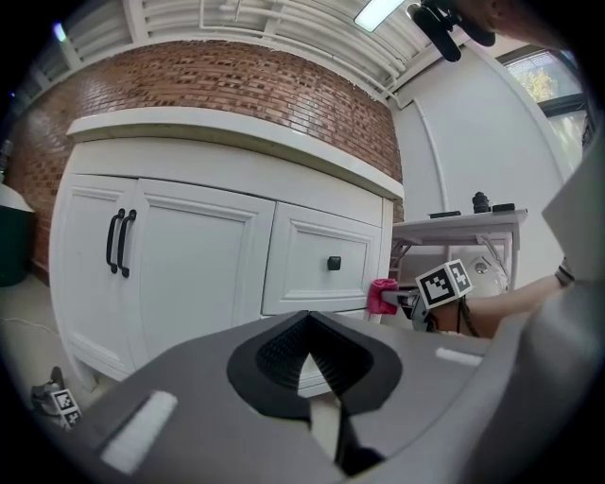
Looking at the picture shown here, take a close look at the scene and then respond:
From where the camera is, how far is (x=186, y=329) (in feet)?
0.643

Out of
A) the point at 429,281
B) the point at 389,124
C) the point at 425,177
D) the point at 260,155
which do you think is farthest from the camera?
the point at 389,124

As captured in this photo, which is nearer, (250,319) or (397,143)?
(250,319)

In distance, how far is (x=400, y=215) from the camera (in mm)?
1126

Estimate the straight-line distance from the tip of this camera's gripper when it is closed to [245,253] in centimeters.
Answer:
17.8

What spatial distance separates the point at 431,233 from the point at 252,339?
78.6 cm

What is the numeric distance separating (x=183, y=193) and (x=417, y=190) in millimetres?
1579

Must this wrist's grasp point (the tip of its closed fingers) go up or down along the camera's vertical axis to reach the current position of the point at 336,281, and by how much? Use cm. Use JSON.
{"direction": "down", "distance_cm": 3.9}

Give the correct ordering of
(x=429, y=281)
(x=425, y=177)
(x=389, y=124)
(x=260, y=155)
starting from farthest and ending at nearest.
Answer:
(x=389, y=124), (x=425, y=177), (x=260, y=155), (x=429, y=281)

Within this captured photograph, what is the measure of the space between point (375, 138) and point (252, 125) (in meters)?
1.390

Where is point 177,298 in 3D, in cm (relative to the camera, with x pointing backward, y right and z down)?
(-19.5, -22.6, 10.2)

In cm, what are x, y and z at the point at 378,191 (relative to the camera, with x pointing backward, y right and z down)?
(-35.5, 20.3, -13.6)

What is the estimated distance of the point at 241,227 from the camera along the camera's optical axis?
244 mm

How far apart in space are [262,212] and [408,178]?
1.533 meters

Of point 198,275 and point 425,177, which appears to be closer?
point 198,275

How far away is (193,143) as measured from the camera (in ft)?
0.682

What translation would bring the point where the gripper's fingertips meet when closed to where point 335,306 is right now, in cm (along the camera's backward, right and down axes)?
(-20.0, 6.3, 9.9)

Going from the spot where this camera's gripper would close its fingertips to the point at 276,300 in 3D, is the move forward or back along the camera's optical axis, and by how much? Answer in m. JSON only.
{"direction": "forward", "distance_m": 0.151}

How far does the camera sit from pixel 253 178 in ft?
0.829

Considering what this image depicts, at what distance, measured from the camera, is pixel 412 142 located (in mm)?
1105

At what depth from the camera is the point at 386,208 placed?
1.254 ft

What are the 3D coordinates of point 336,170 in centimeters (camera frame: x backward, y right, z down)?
(-29.8, 7.1, -15.9)

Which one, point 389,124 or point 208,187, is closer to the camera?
point 208,187

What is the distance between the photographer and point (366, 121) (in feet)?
3.499

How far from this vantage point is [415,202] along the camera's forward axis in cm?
109.0

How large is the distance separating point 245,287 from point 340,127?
4.166 feet

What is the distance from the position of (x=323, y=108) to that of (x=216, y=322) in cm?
141.3
